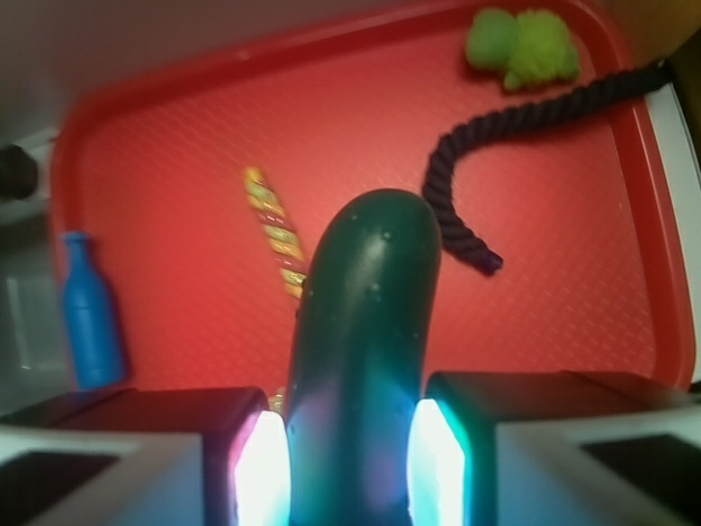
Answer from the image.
Compute the norm of the vector from the spot at pixel (6, 175) to the spot at pixel (204, 23). Report lengths in millimeters.
Answer:
approximately 206 millimetres
how far away is the spot at pixel (469, 292) from the camera in this shot
Report lengths in millimeters.
Answer:
approximately 247 millimetres
From where this photo was taken, how far away is the spot at pixel (359, 121)? Report lengths in millimeters.
Answer:
approximately 259 millimetres
Looking at this photo, what's the depth of the spot at pixel (49, 204)? Report lengths in millimeters.
Answer:
approximately 274 millimetres
Distance, the spot at pixel (359, 121) to the spot at pixel (469, 292)? Report lengths in millimeters.
Answer:
approximately 139 millimetres
Say whether the spot at pixel (274, 227) is located less than 150 millimetres from the camera that shot this. Yes or no?
Answer:
no
Measure the spot at pixel (49, 204) to the spot at pixel (274, 227), straight line. Report lengths in millimeters.
Answer:
approximately 190 millimetres
What is the depth value of the spot at pixel (6, 175)? Report lengths in millimeters.
Answer:
approximately 272 millimetres
